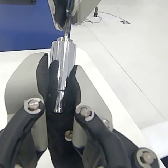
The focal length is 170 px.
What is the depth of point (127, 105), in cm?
130.2
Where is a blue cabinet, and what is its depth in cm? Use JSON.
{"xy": [3, 15], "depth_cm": 58.5}
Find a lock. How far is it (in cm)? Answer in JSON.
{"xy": [63, 63], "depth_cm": 11.2}
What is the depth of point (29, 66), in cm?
10.5
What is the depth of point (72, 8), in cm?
10.5
